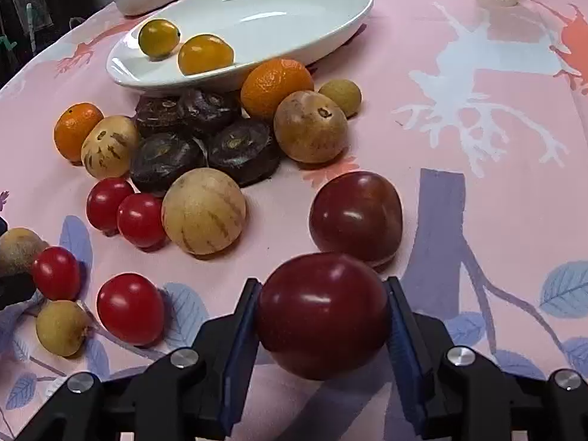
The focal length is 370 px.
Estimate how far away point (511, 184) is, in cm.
17.3
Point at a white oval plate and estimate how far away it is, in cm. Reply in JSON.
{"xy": [323, 15], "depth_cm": 33.2}
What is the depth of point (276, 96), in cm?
20.6
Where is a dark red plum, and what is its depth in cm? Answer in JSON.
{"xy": [323, 312], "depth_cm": 9.4}
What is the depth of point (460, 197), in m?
0.174
